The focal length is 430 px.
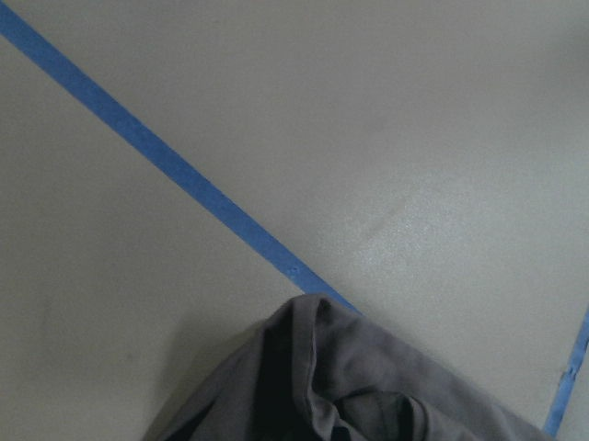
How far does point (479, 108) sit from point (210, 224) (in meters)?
0.174

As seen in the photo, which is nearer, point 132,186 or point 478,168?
point 132,186

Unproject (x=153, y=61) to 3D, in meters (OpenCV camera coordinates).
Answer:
(-0.061, -0.070, 0.184)

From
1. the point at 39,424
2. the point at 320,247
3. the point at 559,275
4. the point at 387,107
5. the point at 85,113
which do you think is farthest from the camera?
the point at 559,275

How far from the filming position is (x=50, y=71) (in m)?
0.168

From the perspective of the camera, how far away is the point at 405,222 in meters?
0.219

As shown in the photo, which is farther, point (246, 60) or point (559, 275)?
point (559, 275)

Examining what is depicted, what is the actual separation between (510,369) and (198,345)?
0.546 ft

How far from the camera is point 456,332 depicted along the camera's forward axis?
21.9 cm

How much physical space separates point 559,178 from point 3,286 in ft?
0.976

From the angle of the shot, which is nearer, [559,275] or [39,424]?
[39,424]

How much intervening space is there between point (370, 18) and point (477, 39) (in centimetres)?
7.6

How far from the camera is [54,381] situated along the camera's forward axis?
5.96 inches

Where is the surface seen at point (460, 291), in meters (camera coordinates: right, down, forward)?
(0.087, 0.036, 0.224)

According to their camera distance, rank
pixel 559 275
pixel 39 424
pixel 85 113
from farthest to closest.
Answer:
pixel 559 275 > pixel 85 113 > pixel 39 424

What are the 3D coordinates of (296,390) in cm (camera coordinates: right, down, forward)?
(0.1, 6.9, 17.7)

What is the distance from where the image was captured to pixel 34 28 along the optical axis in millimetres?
168

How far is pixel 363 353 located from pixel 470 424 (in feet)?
0.234

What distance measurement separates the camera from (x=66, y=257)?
159 millimetres

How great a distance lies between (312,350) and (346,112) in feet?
0.383

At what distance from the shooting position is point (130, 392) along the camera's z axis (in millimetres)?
160

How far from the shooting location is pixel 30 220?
0.157 meters

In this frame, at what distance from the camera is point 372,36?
23.1 centimetres
